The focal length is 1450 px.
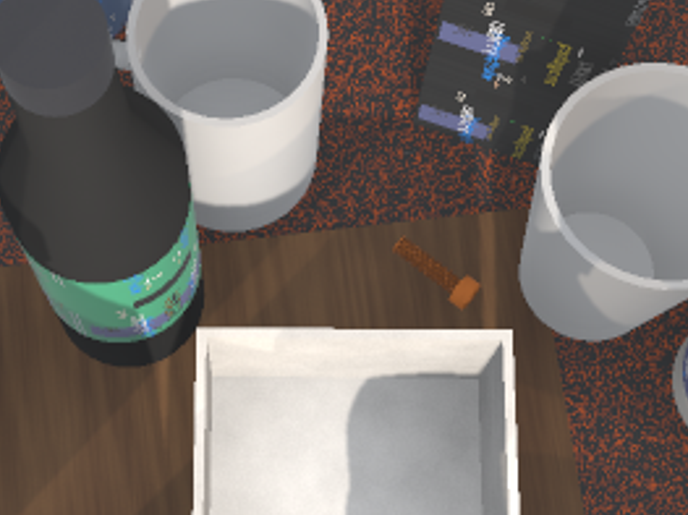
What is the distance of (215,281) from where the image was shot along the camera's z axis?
58.2 cm

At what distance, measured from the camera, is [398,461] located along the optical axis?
0.560m

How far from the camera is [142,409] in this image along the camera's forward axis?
0.564 m

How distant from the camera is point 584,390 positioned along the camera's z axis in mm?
579

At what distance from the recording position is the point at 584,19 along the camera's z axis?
0.489 metres

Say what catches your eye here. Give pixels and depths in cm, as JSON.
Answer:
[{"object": "bolt", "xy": [438, 273], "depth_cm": 57.8}, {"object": "cup", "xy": [647, 197], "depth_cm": 57.0}]
